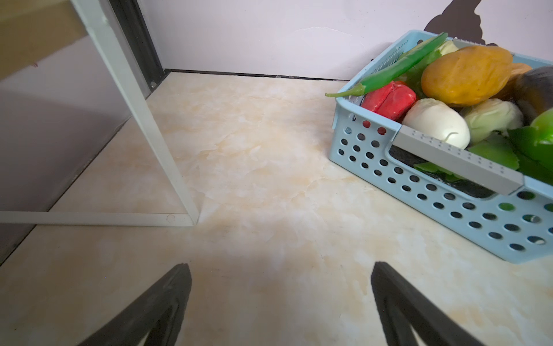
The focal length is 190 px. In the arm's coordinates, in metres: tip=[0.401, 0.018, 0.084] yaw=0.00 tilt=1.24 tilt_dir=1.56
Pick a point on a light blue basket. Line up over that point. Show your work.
Light blue basket: pixel (373, 167)
Spot straight below the gripper: (275, 308)
Offset right in the picture ≈ 0.103 m
Offset up in the picture ≈ 0.110 m
Picture right, in the arm's axes = (cos(yaw), sin(yaw)) = (cos(0.00), sin(0.00)) = (1.000, 0.000)
Picture up, in the arm's axes = (-sin(yaw), cos(yaw)) = (0.000, 1.000)
Move = offset right · picture right + offset up · picture up = 0.103 · (1.000, 0.000) + 0.110 · (0.000, 1.000) = (0.103, 0.110) m
New position = tip + move = (0.401, 0.018) + (0.103, 0.110) = (0.504, 0.128) m
Distance to move = √(0.103² + 0.110²) = 0.151 m
Lined up already (within 0.02 m)? 0.151 ≥ 0.02, so no
